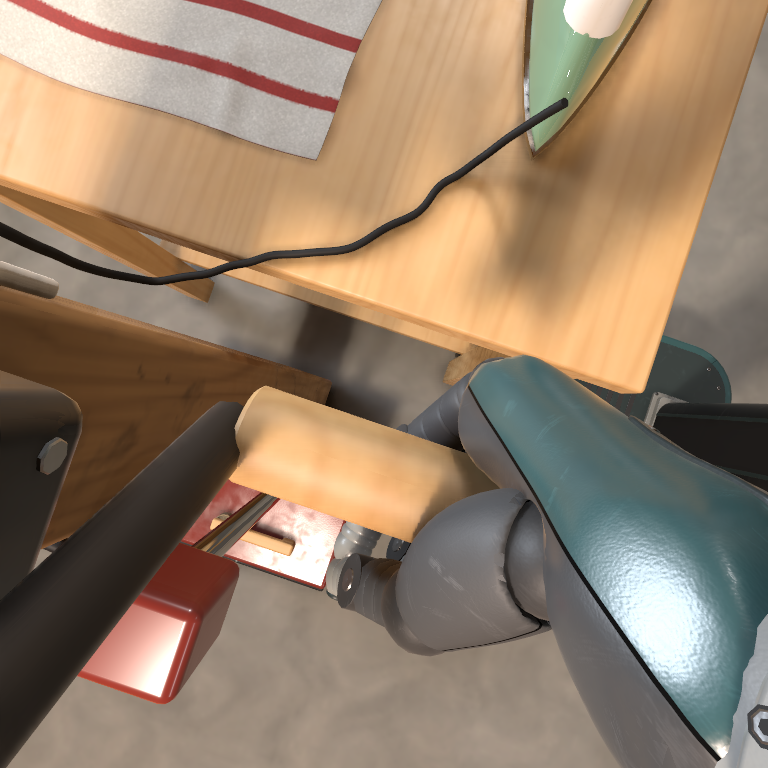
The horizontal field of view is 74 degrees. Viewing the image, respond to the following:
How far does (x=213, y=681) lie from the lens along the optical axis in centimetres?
122.6

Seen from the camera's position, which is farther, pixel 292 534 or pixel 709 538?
pixel 292 534

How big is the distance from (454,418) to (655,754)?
0.094 m

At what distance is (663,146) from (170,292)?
3.727 ft

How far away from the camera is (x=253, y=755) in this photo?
122.2 cm

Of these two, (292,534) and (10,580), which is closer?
(10,580)

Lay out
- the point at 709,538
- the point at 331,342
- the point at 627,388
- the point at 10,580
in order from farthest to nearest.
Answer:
the point at 331,342
the point at 627,388
the point at 10,580
the point at 709,538

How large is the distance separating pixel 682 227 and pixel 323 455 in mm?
377

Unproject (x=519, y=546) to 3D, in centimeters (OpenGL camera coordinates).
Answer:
(2.5, -3.0, -9.3)

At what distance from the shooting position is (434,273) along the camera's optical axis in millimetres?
383

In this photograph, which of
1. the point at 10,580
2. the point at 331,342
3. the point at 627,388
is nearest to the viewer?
the point at 10,580

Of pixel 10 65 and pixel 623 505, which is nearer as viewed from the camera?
pixel 623 505

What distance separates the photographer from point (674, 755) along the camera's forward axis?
62 millimetres

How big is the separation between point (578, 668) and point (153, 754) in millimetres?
1540

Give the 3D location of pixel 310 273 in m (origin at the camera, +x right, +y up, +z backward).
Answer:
(-0.055, 0.083, -0.384)

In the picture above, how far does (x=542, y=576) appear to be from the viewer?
8.9cm

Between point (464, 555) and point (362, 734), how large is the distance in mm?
1387

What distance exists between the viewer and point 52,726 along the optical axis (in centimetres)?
122.5

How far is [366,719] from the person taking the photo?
122.3cm

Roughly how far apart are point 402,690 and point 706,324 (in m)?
1.156

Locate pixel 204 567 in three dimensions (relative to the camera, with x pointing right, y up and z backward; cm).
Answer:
(-10.9, -11.2, -30.9)

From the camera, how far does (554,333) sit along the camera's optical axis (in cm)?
38.2

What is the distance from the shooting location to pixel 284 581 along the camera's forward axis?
1.231 metres
